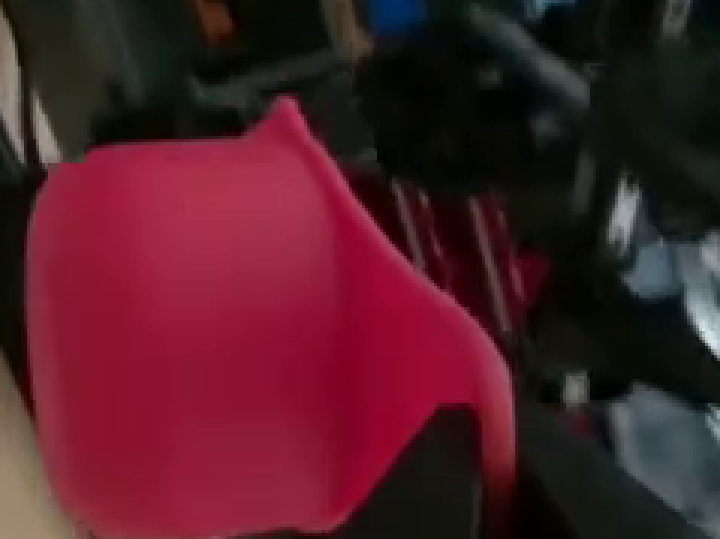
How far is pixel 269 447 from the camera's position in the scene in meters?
0.124

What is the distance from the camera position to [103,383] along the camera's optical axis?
123 millimetres

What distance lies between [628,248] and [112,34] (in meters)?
2.993

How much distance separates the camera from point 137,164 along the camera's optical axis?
13.0 centimetres

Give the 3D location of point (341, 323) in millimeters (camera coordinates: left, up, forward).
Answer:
(2, -7, 122)

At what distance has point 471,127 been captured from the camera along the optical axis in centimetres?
35.3

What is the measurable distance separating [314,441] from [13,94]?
0.511 metres

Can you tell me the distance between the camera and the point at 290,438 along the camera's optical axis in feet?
0.406

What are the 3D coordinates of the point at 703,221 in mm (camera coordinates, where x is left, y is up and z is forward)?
(-92, 13, 258)

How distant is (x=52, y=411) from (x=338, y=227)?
44 millimetres

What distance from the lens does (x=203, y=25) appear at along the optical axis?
3.117 metres

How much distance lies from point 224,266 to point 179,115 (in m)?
0.357

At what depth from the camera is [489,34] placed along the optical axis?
0.370 meters

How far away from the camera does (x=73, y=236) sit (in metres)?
0.124

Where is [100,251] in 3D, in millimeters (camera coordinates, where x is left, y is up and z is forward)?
(32, 2, 122)

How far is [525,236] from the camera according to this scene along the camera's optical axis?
1.096 ft
